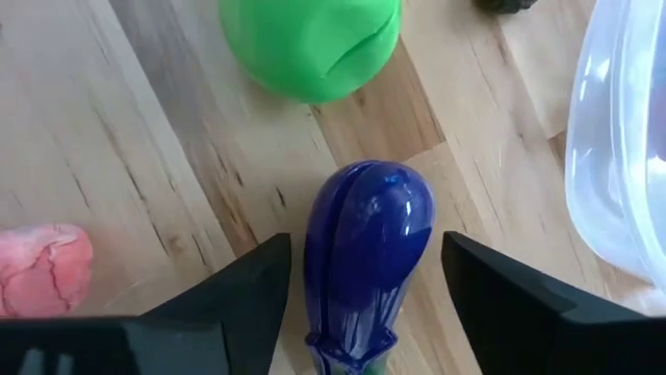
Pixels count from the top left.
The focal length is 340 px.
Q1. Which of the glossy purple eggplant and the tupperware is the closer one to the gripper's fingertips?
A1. glossy purple eggplant

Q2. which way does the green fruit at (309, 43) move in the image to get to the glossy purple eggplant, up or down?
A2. down

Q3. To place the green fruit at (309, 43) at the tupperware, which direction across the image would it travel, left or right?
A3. right

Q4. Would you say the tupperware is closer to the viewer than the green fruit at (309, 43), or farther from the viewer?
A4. farther

